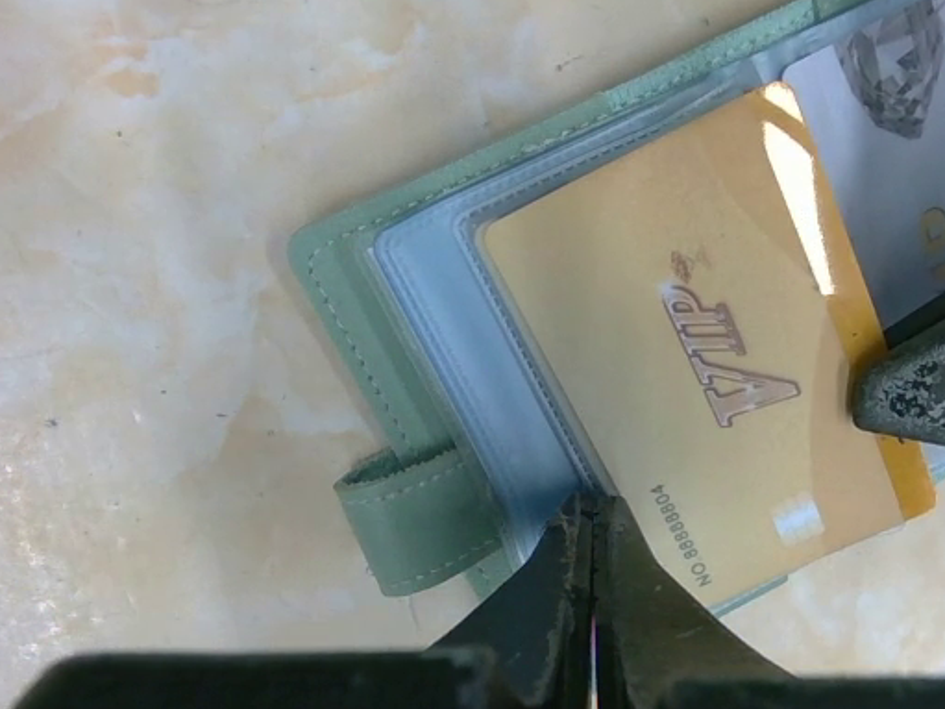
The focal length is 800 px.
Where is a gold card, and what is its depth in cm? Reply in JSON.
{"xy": [675, 265], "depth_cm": 13.5}
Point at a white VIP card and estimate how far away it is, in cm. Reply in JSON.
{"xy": [931, 93], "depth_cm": 15.1}
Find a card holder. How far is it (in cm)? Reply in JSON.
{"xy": [441, 524], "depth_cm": 14.3}
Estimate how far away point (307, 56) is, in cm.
13.1
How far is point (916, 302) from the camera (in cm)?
15.7
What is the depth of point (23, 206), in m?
0.123
